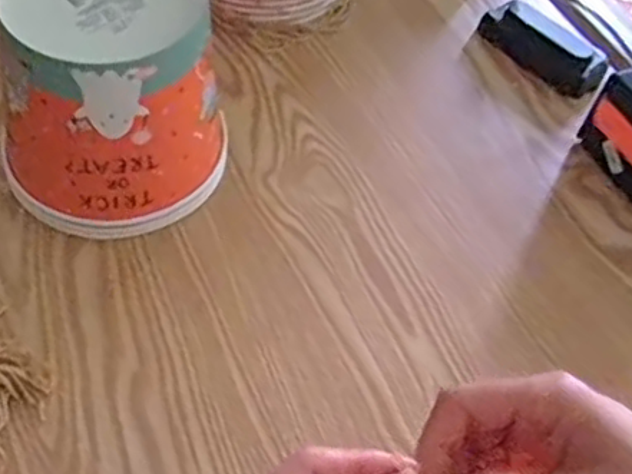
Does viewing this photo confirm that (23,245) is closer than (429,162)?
Yes

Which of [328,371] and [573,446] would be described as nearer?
[573,446]

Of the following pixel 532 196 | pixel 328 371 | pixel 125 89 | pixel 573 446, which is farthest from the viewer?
pixel 532 196

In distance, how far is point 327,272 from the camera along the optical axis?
1.843ft

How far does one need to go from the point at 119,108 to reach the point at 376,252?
211 mm

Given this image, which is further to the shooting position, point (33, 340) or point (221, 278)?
point (221, 278)

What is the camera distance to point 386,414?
1.658ft

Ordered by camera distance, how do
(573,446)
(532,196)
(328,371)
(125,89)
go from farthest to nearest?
(532,196)
(328,371)
(125,89)
(573,446)

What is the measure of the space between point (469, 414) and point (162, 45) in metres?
0.277

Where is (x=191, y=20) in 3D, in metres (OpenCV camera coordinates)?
(-0.077, -0.134, 0.491)

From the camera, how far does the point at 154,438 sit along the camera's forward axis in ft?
1.552

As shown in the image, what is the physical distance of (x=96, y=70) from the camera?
0.445 metres

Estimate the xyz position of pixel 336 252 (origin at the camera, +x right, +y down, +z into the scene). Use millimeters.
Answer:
(13, 11, 573)

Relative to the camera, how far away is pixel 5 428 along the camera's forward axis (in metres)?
0.455

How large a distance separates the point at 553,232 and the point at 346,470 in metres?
0.347

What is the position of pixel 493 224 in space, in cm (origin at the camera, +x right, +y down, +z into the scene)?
(12.7, -1.0, 61.0)

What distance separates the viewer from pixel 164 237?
1.842 feet

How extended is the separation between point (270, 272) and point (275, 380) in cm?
8.2

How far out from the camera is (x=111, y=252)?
1.792ft

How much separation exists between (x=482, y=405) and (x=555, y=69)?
0.451m

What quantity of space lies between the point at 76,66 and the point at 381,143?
27.2 cm

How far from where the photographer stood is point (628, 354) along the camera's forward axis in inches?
22.05

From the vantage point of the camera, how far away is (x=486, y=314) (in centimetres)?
56.0
